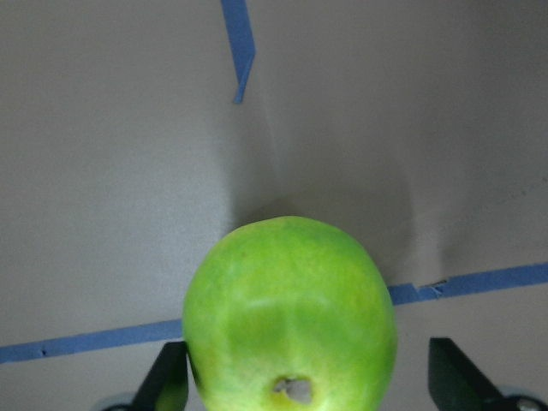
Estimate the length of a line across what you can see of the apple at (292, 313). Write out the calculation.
True size ≈ 7.4 cm
Endpoints: (183, 313), (394, 313)
Size in the image = 394 - 183 = 211 px
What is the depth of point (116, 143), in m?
0.178
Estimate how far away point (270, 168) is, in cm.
17.4
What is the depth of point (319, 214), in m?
0.177
